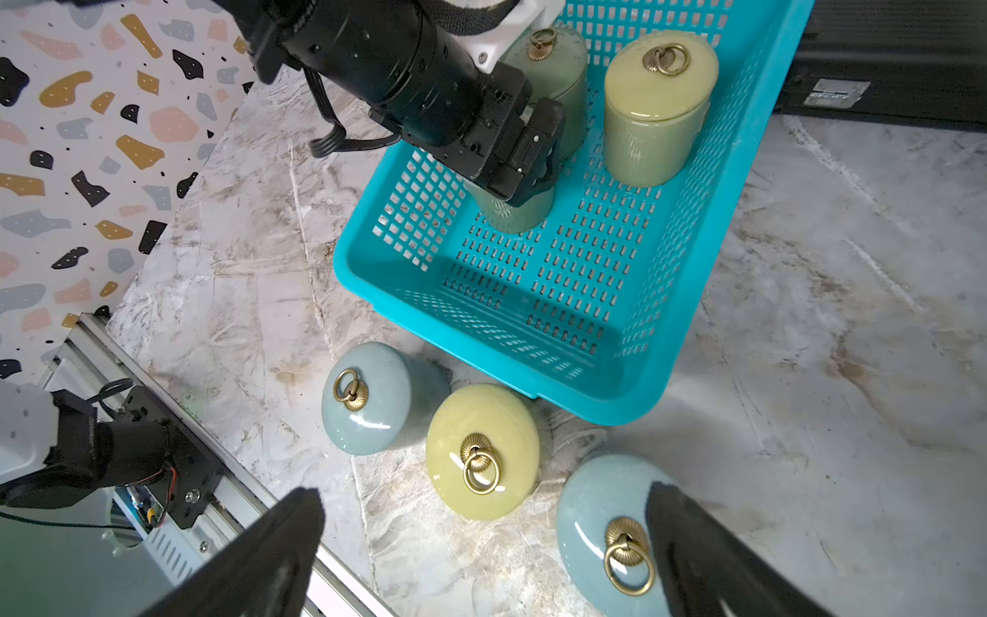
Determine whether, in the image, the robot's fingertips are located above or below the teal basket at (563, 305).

In the image, the robot's fingertips are below the teal basket at (563, 305).

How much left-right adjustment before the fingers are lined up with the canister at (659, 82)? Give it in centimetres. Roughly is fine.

12 centimetres right.

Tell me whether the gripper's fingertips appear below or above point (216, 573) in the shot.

In the shot, the gripper's fingertips are above point (216, 573).

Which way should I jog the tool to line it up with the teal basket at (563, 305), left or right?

Hmm, right.

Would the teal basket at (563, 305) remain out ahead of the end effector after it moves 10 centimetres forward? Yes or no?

Yes

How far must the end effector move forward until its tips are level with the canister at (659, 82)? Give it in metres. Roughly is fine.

Close to 0.23 metres.

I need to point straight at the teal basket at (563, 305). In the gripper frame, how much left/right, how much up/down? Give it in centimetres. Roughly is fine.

Move the gripper 7 centimetres right and 6 centimetres down.

